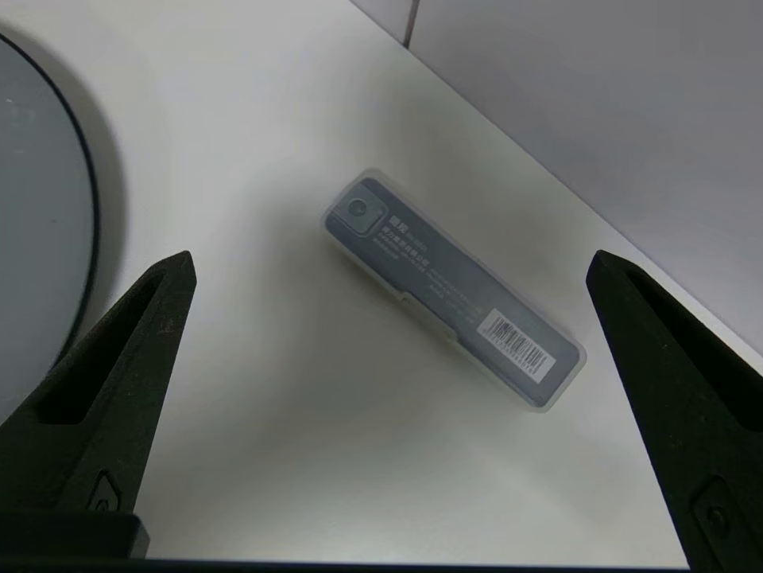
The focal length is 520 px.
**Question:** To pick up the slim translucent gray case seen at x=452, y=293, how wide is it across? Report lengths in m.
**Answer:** 0.034

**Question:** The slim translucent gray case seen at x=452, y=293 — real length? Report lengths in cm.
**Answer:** 12.3

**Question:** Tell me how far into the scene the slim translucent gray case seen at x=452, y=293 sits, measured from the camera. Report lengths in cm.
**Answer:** 21.6

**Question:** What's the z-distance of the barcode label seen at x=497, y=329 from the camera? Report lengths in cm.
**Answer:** 21.3

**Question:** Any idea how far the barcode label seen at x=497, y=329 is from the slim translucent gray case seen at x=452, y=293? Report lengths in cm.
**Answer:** 2.4

